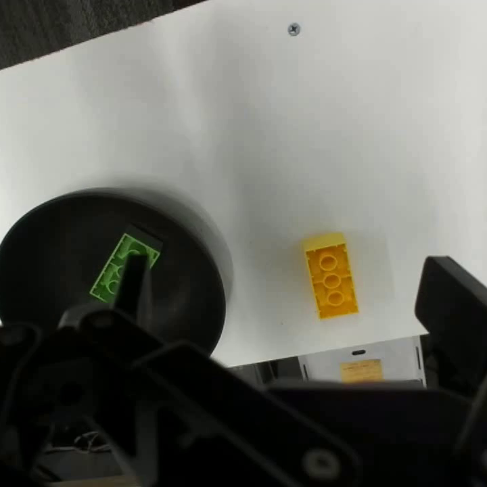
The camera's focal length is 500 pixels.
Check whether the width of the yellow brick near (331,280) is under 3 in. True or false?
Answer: True.
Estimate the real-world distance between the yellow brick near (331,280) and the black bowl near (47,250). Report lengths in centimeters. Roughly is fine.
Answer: Approx. 23 cm.
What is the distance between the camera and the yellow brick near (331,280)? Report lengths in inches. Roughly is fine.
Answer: Approx. 15 in.
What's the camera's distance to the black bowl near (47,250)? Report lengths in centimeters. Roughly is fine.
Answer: Approx. 40 cm.
